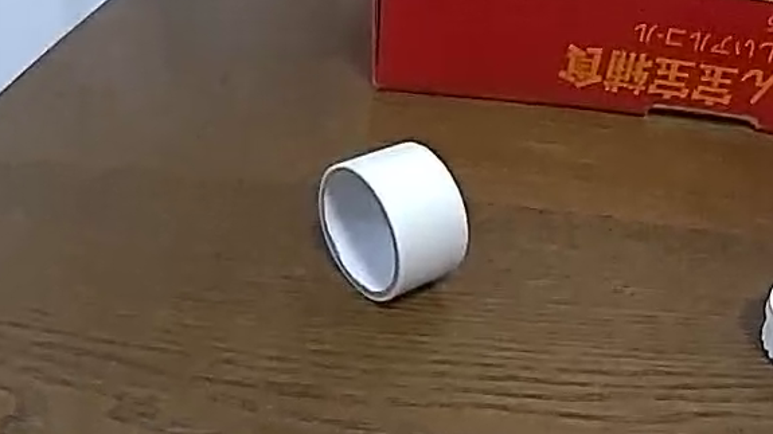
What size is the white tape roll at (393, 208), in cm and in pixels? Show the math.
Physical size ≈ 4.1 cm
Opposite edges: (364, 155), (423, 285)
Size in the image = √((423 − 364)² + (285 − 155)²) = 143 px
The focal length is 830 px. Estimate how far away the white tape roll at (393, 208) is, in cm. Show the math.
Distance from the camera = focal length × physical size ÷ size in the image = 830 × 4.1 ÷ 143 = 23.8 cm
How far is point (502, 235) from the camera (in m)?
0.292
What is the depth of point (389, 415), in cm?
21.9
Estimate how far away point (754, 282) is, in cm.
28.6
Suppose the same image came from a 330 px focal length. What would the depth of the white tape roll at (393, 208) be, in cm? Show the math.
Distance from the camera = focal length × physical size ÷ size in the image = 330 × 4.1 ÷ 143 = 9.5 cm
